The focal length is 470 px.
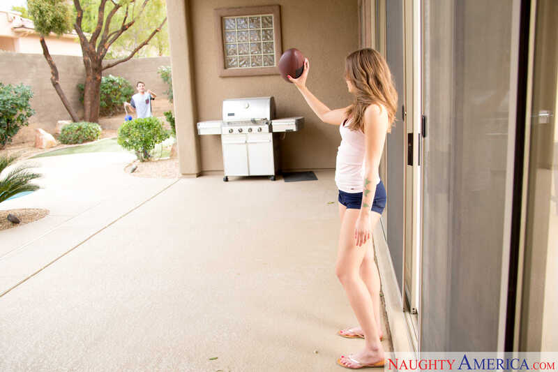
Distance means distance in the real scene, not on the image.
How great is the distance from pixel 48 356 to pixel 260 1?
241 inches

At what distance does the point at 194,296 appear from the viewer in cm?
314

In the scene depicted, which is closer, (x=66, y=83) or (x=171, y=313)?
(x=171, y=313)

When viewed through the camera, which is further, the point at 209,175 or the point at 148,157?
the point at 148,157

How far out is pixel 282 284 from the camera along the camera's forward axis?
3.26 m

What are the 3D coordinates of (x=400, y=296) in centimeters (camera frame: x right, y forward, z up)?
(68, 262, -62)

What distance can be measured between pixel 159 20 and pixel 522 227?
19243 millimetres

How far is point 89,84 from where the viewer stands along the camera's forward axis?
14.8 meters

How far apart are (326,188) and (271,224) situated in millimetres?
1793

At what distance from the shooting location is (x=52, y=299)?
323 cm

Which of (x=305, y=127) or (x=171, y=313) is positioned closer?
(x=171, y=313)

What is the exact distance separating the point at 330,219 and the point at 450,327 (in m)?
3.49

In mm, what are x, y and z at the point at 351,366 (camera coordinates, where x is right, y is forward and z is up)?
(337, 2184, -835)

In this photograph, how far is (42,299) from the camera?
10.6ft

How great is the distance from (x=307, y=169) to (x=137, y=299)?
4823 millimetres

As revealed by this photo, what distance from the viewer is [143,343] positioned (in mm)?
2566

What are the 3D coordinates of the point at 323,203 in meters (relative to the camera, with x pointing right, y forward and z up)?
(0.52, 5.48, -0.20)

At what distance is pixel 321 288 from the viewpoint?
316 centimetres

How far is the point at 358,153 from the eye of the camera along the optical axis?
6.86 ft

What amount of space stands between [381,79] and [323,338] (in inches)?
53.9

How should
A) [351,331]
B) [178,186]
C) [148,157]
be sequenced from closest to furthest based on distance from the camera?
[351,331] → [178,186] → [148,157]

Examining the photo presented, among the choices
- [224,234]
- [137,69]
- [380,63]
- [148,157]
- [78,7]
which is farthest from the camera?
[137,69]

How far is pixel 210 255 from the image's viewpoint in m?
3.91
